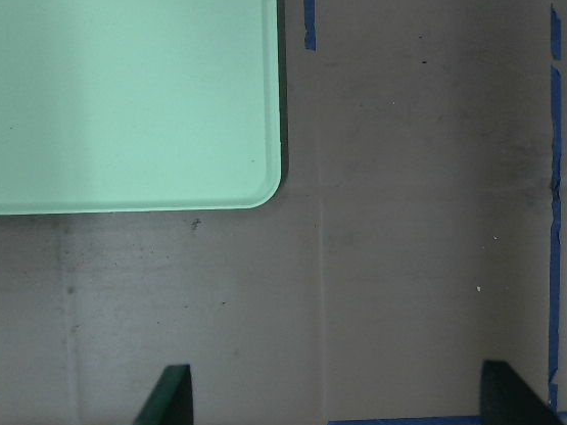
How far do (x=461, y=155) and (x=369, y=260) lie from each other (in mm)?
135

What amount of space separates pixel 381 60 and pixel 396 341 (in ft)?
0.900

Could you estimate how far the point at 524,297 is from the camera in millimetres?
462

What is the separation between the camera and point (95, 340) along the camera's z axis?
471mm

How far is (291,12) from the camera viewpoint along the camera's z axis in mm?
446

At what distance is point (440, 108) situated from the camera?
1.476 ft

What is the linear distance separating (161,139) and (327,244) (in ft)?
0.618

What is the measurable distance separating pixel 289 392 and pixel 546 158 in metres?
0.340

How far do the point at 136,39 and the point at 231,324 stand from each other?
28.7cm

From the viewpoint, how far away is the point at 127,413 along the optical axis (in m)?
0.475

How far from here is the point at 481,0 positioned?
1.447 feet

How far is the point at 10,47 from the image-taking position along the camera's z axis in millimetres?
448

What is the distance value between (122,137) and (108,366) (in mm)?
224

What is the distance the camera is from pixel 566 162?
45.1 cm

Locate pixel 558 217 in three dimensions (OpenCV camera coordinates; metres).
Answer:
(0.269, 0.005, 0.455)

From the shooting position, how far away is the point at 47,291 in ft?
1.533

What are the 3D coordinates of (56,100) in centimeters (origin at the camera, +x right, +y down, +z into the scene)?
(-21.4, -10.6, 45.1)

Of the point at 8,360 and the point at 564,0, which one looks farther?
the point at 8,360

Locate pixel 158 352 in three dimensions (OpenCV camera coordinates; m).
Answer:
(-0.122, 0.138, 0.471)
